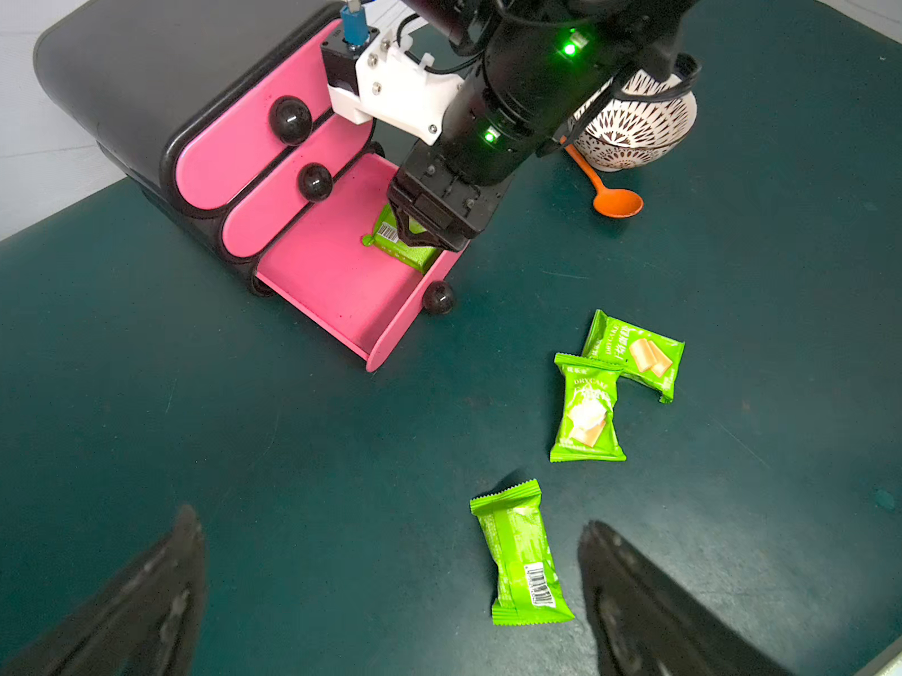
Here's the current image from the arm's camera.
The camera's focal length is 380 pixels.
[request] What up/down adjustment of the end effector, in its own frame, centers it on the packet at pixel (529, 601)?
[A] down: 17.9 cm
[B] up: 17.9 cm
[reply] A
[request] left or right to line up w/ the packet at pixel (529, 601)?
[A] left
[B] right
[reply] B
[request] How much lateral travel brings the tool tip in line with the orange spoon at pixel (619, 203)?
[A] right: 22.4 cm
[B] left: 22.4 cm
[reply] A
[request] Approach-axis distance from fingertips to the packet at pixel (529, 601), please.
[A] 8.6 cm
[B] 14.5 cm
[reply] A
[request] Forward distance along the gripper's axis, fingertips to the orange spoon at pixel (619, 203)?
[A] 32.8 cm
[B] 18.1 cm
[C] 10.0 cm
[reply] A
